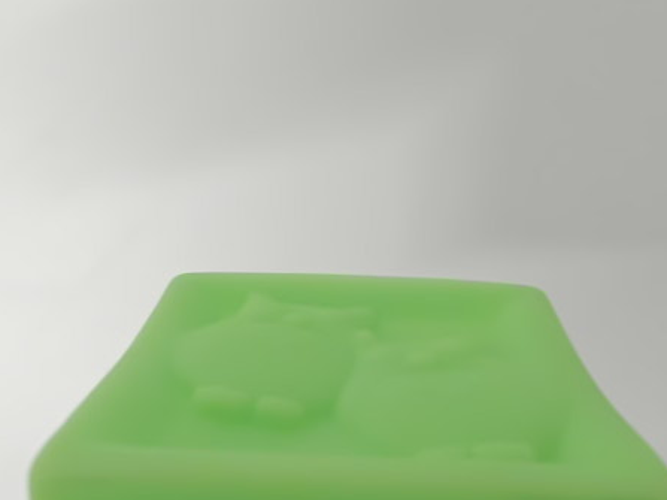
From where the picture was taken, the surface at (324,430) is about 2.9 inches away.
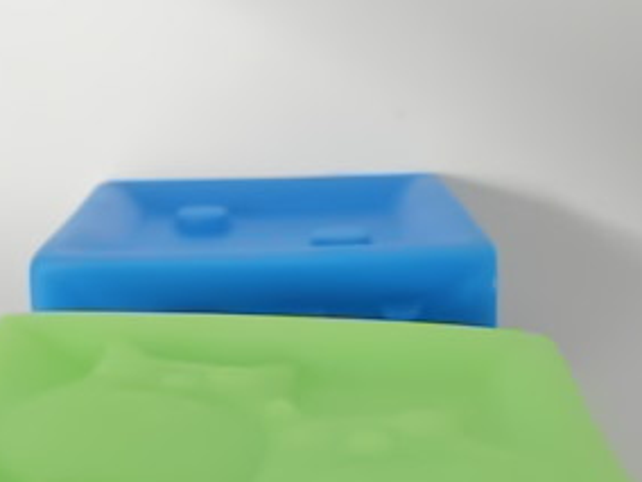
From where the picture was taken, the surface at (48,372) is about 3.7 inches away.
